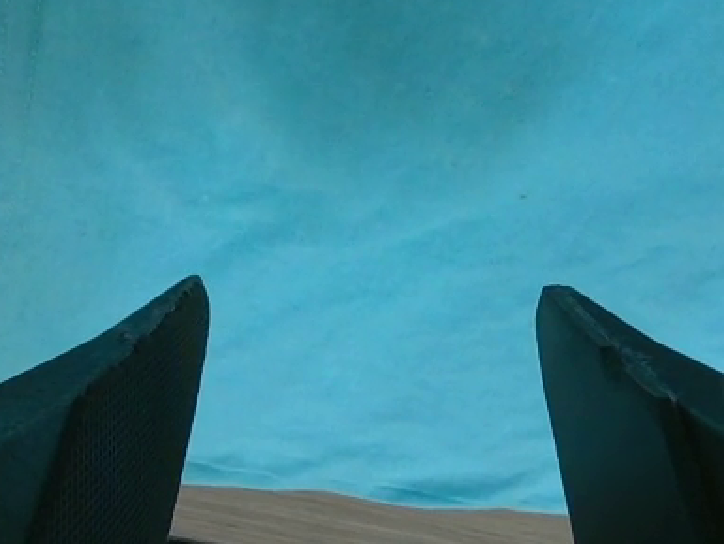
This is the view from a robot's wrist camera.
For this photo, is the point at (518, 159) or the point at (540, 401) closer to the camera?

the point at (518, 159)

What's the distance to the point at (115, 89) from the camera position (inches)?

about 6.8in

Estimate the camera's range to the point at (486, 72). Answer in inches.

about 7.1in

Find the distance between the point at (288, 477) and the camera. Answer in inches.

about 10.8in

